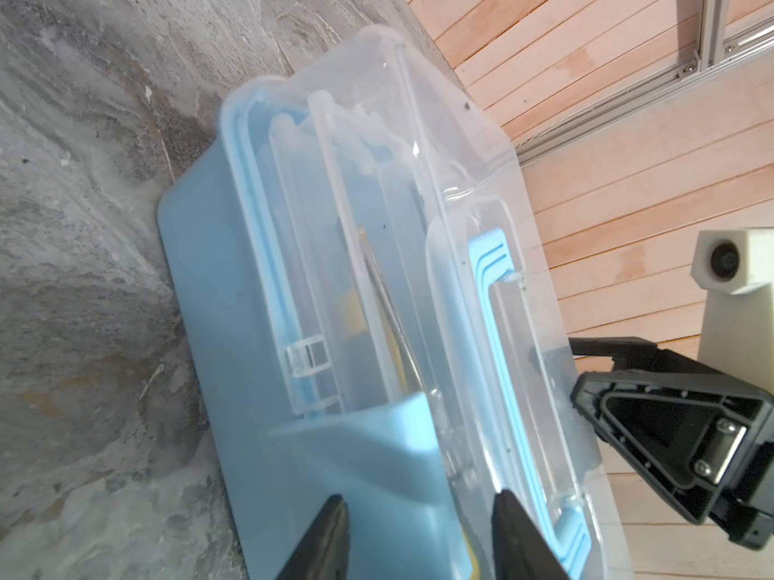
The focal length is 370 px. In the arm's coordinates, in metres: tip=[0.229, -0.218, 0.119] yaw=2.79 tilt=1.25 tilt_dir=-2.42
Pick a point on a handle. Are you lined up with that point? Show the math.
Handle: pixel (569, 540)
Going straight down, the gripper lands at: (416, 516)
Offset right in the image ~ 0.086 m
Offset up in the image ~ -0.007 m
Image right, in the arm's axes = (cos(yaw), sin(yaw)) = (cos(2.79), sin(2.79)) = (-0.939, 0.344)
Image up, in the arm's axes = (-sin(yaw), cos(yaw)) = (-0.344, -0.939)
Move = offset right * image right + offset up * image up = 0.086 * (-0.939, 0.344) + (-0.007) * (-0.344, -0.939) = (-0.078, 0.036) m
New position = tip + move = (0.229, -0.218) + (-0.078, 0.036) = (0.151, -0.182) m
Distance to move = sqrt((-0.078)**2 + 0.036**2) = 0.086 m
Lined up (within 0.02 m)? 0.086 >= 0.02, so no
